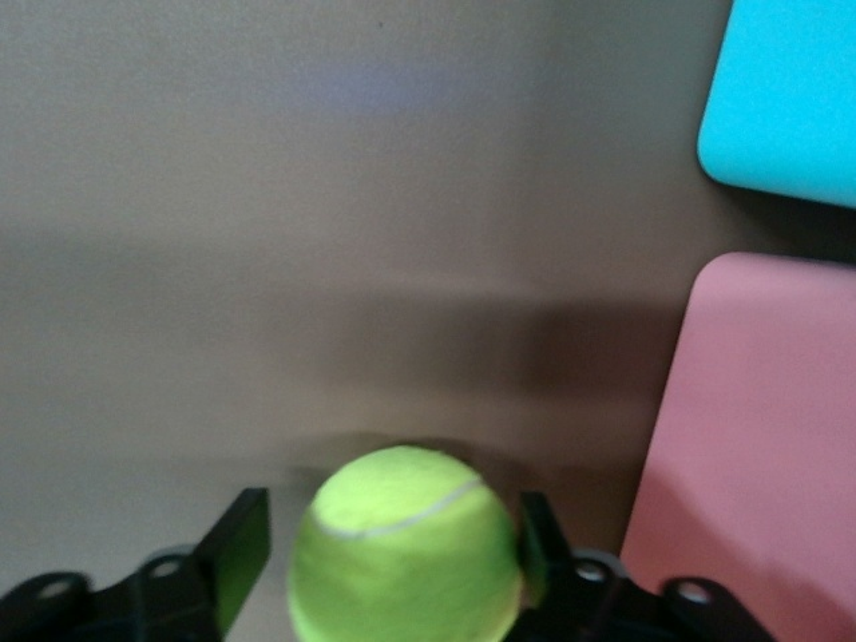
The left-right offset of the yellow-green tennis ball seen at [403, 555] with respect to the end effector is 0.4 centimetres right.
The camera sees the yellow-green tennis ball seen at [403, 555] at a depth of 12.7 centimetres.
